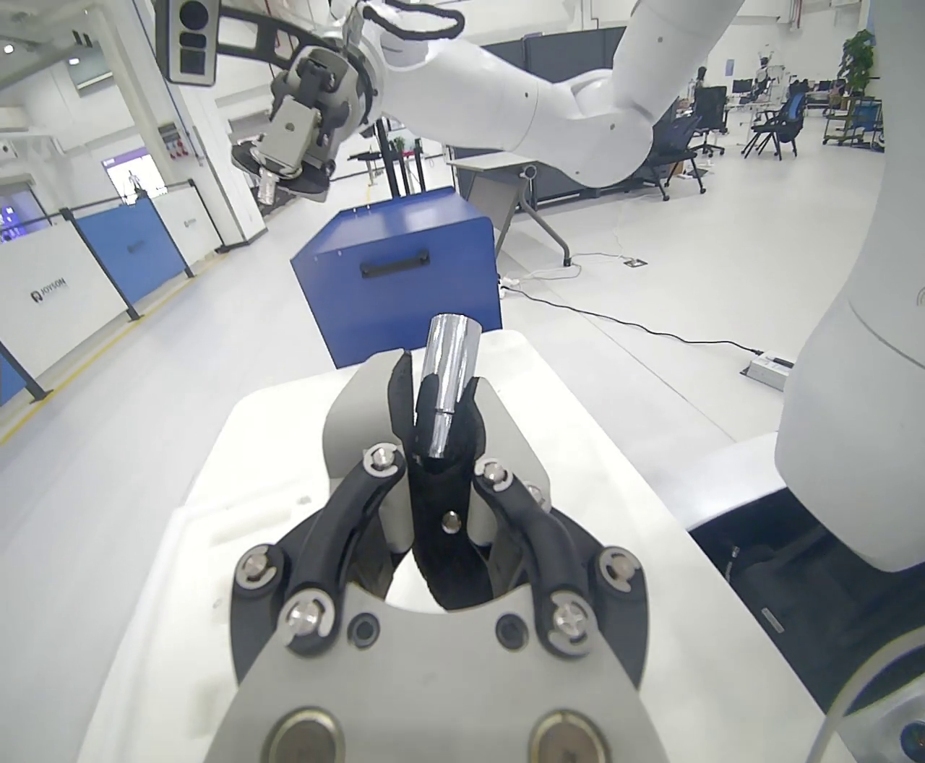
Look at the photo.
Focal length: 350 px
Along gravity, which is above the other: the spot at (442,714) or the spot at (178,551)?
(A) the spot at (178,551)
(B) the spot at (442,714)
(B)
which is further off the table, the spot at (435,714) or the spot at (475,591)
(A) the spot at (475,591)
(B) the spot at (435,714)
(B)
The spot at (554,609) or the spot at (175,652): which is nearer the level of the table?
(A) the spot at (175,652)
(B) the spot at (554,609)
(A)
